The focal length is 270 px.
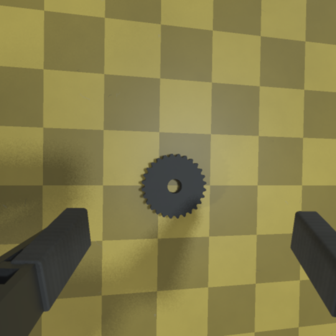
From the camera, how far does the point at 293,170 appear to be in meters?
0.25

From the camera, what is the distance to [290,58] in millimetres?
250

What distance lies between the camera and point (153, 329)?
239mm

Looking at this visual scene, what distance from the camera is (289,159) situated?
25.2 cm

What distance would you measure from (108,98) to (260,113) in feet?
0.46

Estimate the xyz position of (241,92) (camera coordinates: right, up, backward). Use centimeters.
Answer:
(6.9, 7.0, -24.5)

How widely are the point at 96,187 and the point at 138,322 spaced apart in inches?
4.95

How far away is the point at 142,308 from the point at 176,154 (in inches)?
5.52

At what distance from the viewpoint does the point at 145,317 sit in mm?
238

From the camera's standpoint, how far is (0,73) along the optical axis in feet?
0.72

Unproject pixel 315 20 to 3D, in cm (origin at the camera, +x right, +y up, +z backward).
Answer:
(14.6, 14.6, -25.2)

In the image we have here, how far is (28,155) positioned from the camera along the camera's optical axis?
22.4cm

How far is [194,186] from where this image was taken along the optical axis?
22.9 centimetres

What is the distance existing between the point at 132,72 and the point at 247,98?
0.11 meters

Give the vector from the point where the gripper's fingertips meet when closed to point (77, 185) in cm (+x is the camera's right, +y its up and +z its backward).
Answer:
(-8.6, 1.2, -11.1)

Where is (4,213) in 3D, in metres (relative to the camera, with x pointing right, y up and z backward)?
(-0.130, -0.037, -0.223)

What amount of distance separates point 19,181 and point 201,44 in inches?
7.66

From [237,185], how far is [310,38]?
6.38 inches

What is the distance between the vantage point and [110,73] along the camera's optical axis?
23.0 centimetres
